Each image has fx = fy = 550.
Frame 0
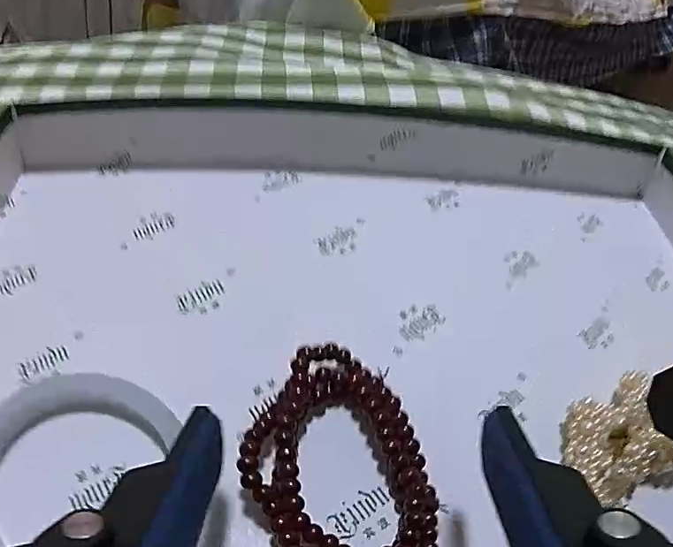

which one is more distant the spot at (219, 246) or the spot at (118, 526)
The spot at (219, 246).
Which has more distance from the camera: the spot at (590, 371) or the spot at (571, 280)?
The spot at (571, 280).
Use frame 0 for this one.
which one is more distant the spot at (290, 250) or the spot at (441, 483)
The spot at (290, 250).
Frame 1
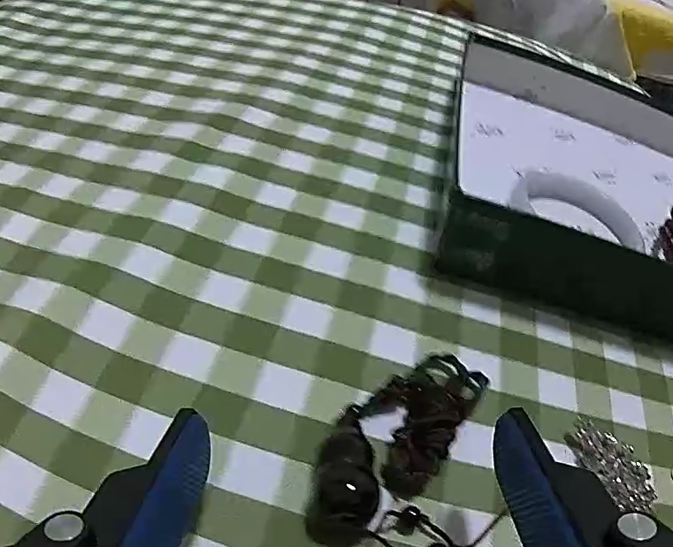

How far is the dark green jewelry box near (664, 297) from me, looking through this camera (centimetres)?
~18 cm.
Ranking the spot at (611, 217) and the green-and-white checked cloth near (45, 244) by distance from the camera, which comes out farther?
The spot at (611, 217).
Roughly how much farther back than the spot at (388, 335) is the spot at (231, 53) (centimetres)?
~15 cm.
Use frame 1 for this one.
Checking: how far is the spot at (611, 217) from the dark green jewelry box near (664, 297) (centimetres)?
~7 cm.
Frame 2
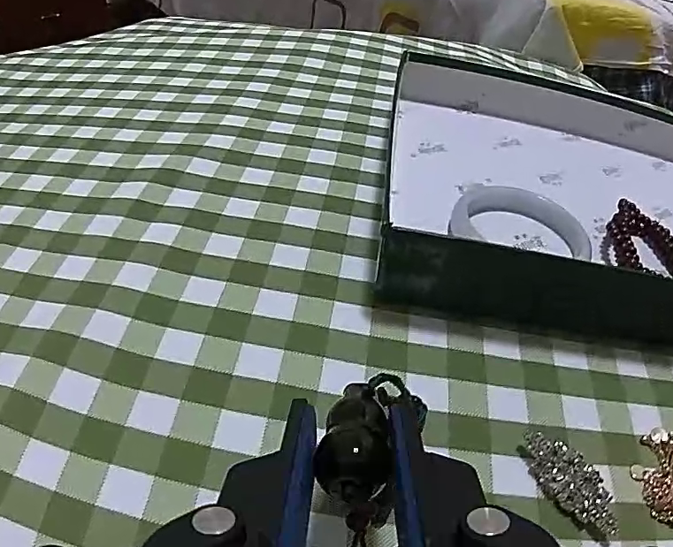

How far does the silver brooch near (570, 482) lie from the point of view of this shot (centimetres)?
~15 cm.
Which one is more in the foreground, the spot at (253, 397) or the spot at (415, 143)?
The spot at (253, 397).
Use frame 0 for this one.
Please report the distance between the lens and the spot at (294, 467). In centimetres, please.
~14 cm.
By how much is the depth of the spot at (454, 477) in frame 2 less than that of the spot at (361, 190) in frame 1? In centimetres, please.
14 cm.
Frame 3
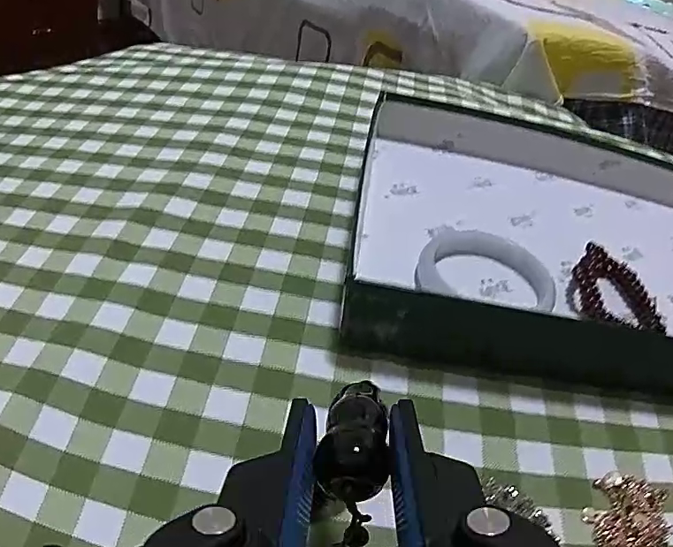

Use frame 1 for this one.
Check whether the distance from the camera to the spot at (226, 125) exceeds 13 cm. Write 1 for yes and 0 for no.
1
